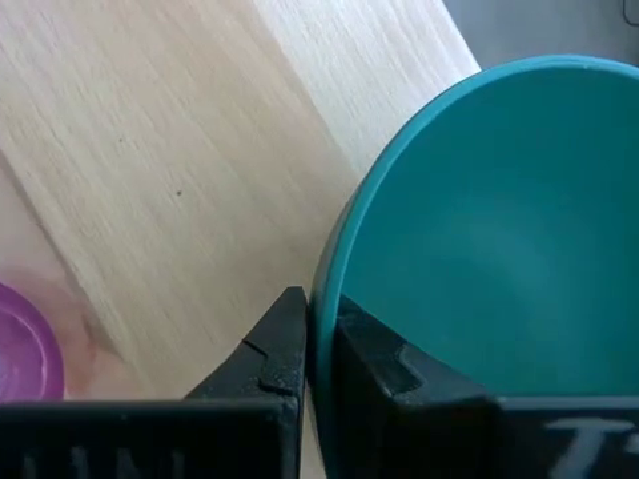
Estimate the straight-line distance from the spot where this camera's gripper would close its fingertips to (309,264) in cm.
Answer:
5.5

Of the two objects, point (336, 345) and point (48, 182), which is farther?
point (48, 182)

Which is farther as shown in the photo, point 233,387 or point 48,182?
point 48,182

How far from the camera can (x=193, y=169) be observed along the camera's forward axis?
0.152 m

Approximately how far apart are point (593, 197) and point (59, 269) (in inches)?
10.87

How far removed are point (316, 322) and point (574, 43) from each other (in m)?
2.188

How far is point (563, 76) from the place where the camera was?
0.400ft

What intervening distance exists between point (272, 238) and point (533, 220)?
0.089 metres

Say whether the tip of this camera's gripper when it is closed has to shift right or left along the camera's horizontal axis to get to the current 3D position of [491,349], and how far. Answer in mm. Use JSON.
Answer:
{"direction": "right", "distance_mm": 58}

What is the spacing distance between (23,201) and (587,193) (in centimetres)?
29.2

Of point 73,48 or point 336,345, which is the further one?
point 73,48

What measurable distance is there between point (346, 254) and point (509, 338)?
0.303 feet

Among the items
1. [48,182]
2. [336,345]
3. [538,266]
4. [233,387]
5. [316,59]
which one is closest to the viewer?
[233,387]

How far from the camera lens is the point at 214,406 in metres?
0.035

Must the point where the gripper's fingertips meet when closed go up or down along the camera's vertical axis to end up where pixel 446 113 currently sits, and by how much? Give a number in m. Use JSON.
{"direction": "up", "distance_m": 0.052}

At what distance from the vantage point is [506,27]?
171.0 centimetres

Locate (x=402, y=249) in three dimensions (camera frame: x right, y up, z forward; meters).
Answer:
(0.025, -0.003, 0.138)

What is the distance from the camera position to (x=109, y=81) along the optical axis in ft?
0.474

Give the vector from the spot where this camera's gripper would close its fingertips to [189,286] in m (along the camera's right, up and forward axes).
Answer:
(-0.045, 0.002, 0.036)

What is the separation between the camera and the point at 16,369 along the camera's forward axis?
0.788 feet

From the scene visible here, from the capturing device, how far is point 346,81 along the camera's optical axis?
7.17 inches

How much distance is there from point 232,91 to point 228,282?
0.072 meters

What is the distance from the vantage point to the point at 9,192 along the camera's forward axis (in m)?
0.252

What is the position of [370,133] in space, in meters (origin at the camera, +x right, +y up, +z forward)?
(0.021, 0.044, 0.183)

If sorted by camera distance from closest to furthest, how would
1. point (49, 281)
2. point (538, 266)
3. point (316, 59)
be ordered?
point (538, 266), point (316, 59), point (49, 281)

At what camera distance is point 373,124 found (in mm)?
184

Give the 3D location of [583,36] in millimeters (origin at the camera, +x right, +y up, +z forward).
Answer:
(1074, 830, 1871)
